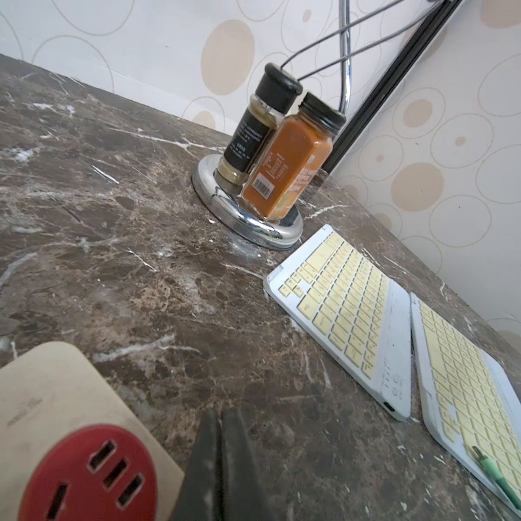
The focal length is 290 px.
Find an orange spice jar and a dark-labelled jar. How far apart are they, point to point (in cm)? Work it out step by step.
Orange spice jar: at (287, 166), depth ≈ 26.6 cm
Dark-labelled jar: at (248, 135), depth ≈ 29.1 cm
Offset in the image plane ≈ 4.9 cm
Depth offset = 29.1 - 26.6 = 2.5 cm
Distance = √(offset in the image plane² + depth offset²) = √(4.9² + 2.5²) = 5.5 cm
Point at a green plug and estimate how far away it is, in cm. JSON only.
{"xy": [482, 456], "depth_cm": 23.3}
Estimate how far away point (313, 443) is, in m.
0.172
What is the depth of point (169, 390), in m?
0.151
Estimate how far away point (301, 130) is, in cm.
25.3
